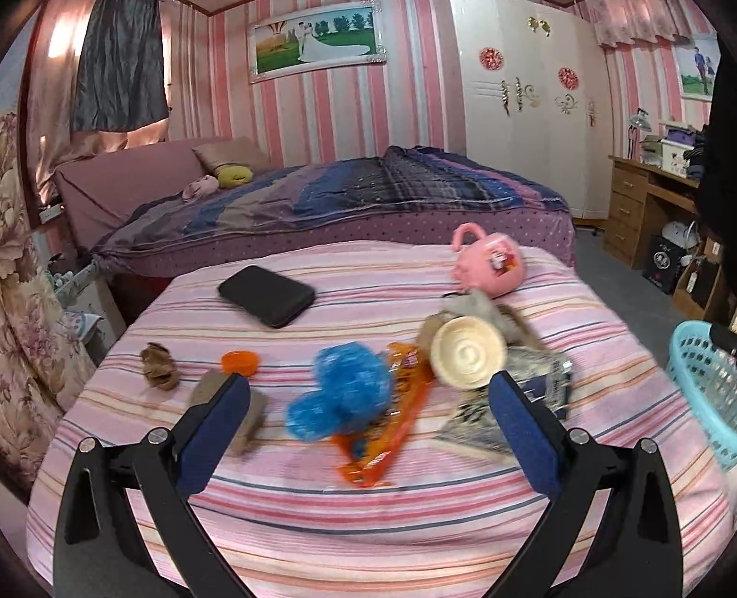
**Hey, which is nearer the camera, pixel (524, 168) or pixel (134, 209)?**
Pixel (134, 209)

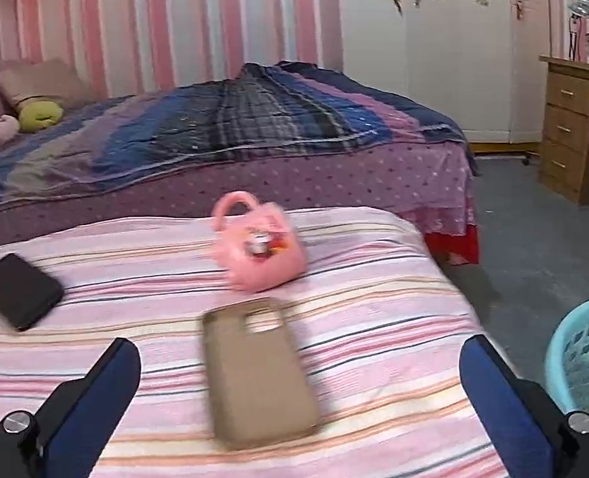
**Hey, which is nearer the camera, pixel (61, 321) or pixel (3, 76)?**
Pixel (61, 321)

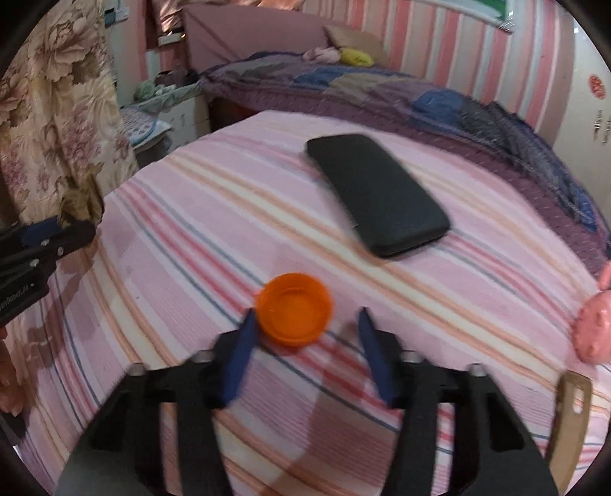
**Hey, which is nearer the camera, pixel (212, 289) or pixel (232, 350)?**
Pixel (232, 350)

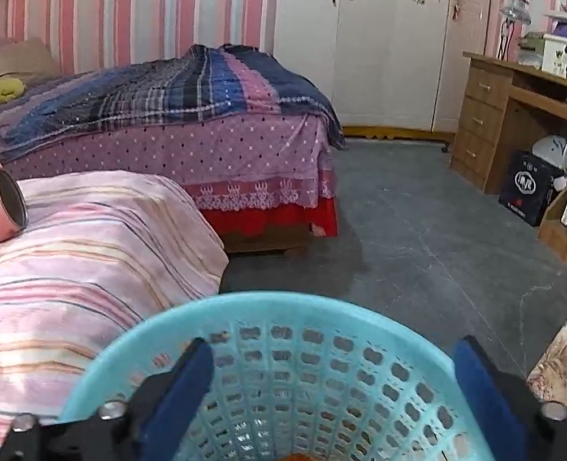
**Hey, which is nearer the camera, pixel (474, 96) or pixel (544, 371)?**
Pixel (544, 371)

